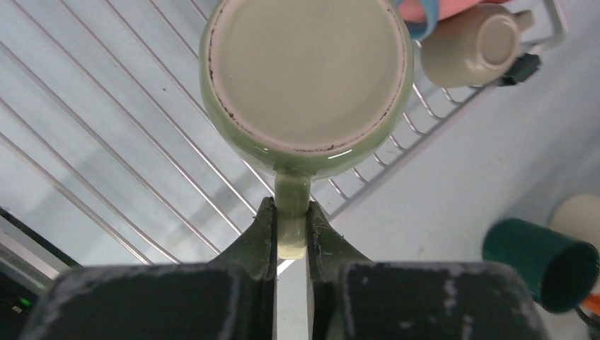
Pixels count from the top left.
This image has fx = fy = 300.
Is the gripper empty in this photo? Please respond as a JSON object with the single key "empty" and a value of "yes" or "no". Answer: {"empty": "no"}
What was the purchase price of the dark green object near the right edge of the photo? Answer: The purchase price cannot be determined from the photo.
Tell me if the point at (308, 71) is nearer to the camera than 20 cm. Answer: Yes
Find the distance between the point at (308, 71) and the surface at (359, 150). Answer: The Euclidean distance from the point at (308, 71) to the surface at (359, 150) measures 3.3 cm.
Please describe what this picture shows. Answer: A dark two-fingered gripper holds a pale green, round-ended object by its narrow part above a light wire rack, with a beige cup, a dark green cup-like object and other items on and around the rack.
